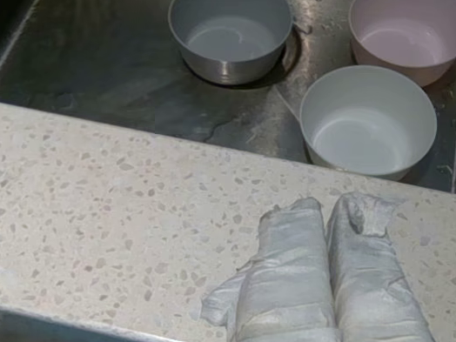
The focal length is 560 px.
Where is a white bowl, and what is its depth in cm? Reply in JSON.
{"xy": [368, 120], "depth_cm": 54.6}
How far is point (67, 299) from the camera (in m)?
0.23
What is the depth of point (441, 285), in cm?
23.6
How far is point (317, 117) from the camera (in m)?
0.54
